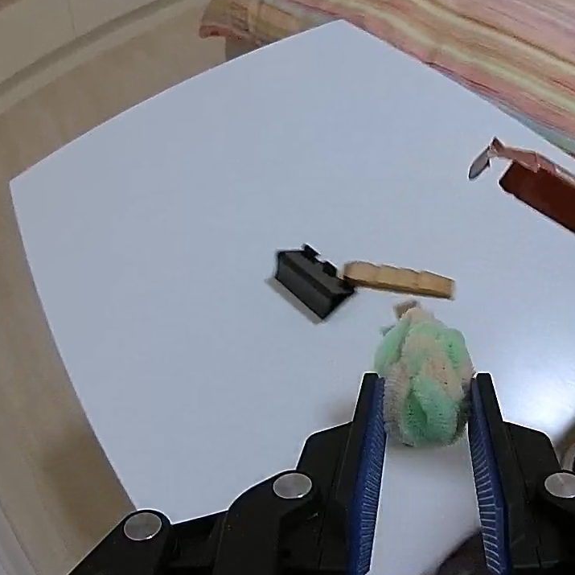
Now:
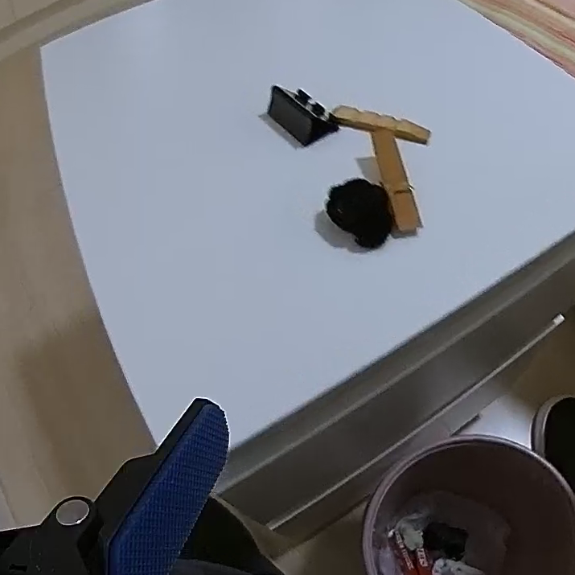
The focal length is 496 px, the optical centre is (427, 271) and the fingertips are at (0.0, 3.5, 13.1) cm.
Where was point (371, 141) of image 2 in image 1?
[393, 304]
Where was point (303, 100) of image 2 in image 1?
[312, 260]
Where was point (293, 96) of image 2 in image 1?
[301, 262]
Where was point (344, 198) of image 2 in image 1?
[380, 392]
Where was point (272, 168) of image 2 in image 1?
[293, 353]
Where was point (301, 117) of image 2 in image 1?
[315, 292]
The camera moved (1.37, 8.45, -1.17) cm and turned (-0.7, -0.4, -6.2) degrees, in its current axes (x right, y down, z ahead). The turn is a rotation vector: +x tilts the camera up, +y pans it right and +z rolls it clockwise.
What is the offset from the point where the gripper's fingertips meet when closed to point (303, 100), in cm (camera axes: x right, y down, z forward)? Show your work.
Same point in image 1: (312, 260)
Lens distortion: too large to triangulate
Depth by eye ~ 27.4 cm
Right of the camera ~ -7.3 cm
Down from the camera ~ -10.2 cm
Offset = (right, down, depth) - fingertips = (-7.3, -10.2, 27.4) - (0.0, 3.5, 13.1) = (-7.3, -13.7, 14.3) cm
If I closed now, would that point be between the fingertips? no
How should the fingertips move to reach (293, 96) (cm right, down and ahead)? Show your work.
Same point in image 1: (301, 262)
Lens distortion: too large to triangulate
Depth by eye ~ 26.5 cm
Right of the camera ~ -7.7 cm
Down from the camera ~ -10.1 cm
Offset = (right, down, depth) - fingertips = (-7.7, -10.1, 26.5) - (0.0, 3.5, 13.1) = (-7.7, -13.6, 13.4) cm
If I closed now, would that point be between the fingertips? no
